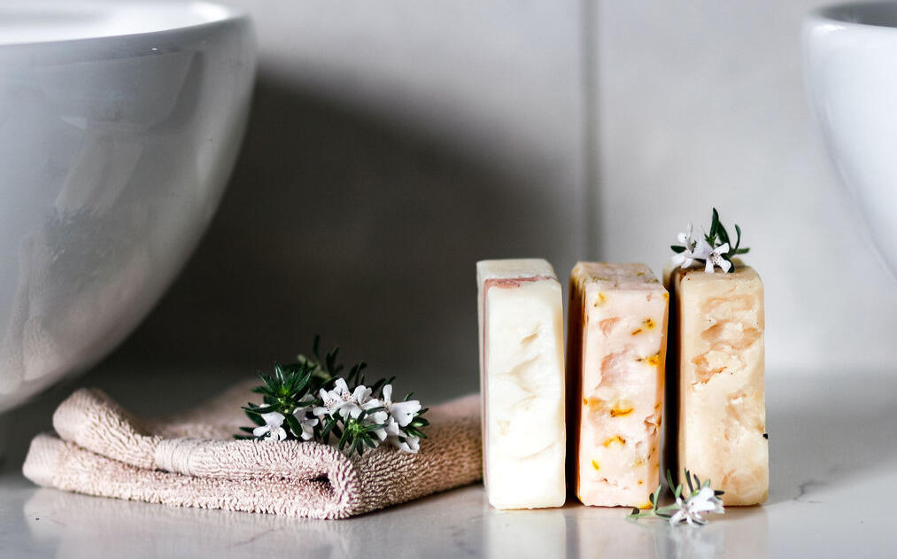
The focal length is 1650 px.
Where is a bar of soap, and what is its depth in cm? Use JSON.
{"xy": [521, 384], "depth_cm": 52.0}
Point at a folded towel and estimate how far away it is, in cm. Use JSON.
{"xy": [245, 466], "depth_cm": 53.9}
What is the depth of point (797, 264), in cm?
70.3
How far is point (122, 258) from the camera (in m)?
0.552
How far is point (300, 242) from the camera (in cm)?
72.4
